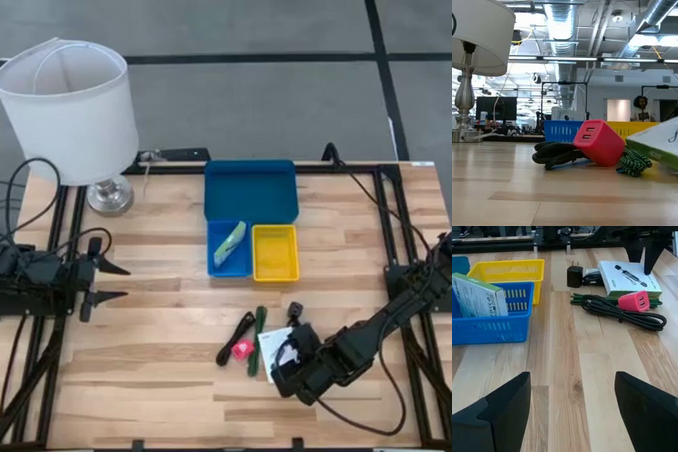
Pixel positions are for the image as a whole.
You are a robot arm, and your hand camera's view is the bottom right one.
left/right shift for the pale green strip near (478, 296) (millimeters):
left by 128
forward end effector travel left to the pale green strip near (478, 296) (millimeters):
226
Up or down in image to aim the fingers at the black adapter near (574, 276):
up
